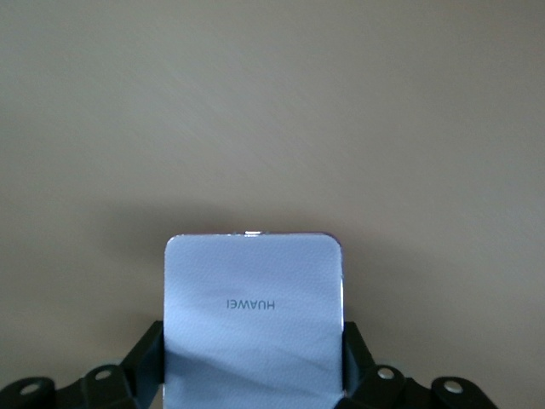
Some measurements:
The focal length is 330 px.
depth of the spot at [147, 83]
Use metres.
0.188
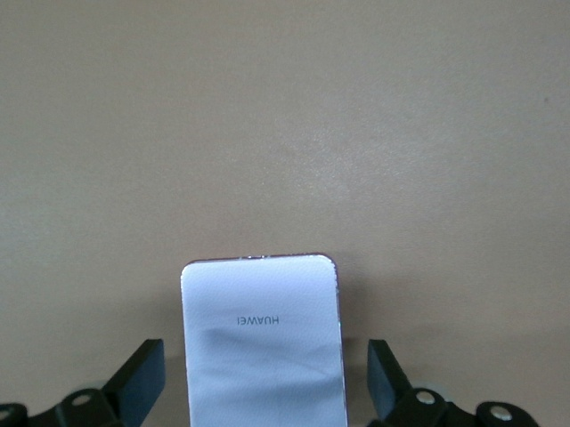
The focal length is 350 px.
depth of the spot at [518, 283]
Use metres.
0.163
